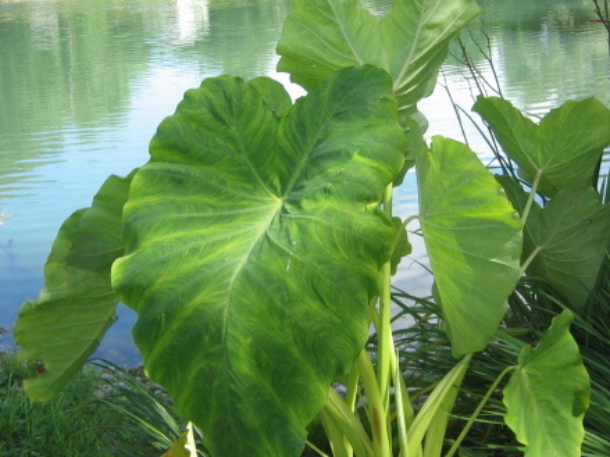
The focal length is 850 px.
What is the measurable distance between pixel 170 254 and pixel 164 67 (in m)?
9.11

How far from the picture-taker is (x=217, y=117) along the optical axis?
4.86 ft

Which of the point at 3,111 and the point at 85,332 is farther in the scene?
the point at 3,111

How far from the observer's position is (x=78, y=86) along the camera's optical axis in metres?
9.27

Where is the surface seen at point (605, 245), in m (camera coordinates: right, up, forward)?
(0.65, -0.04, 1.82)

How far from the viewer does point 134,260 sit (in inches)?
51.4

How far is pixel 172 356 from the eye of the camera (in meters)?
1.22

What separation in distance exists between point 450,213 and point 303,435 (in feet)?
1.67

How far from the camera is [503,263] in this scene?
1.47 metres

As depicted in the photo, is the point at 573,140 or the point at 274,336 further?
the point at 573,140

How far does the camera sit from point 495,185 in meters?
1.46

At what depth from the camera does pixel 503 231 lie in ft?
4.81

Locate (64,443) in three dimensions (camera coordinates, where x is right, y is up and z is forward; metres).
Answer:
(-0.61, -0.54, 2.16)

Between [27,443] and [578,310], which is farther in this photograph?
[27,443]

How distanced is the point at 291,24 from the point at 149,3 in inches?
671

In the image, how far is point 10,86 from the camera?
31.5 ft

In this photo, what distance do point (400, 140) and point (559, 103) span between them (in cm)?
572

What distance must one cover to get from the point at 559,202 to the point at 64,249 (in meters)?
1.03

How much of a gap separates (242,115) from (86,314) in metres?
0.54

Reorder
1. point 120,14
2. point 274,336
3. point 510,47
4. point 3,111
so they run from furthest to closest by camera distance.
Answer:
point 120,14 → point 510,47 → point 3,111 → point 274,336

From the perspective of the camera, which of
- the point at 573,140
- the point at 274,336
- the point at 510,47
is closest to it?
the point at 274,336

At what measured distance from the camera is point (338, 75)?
4.87ft

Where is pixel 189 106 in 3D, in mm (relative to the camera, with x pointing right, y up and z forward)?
(-198, 210, 1473)
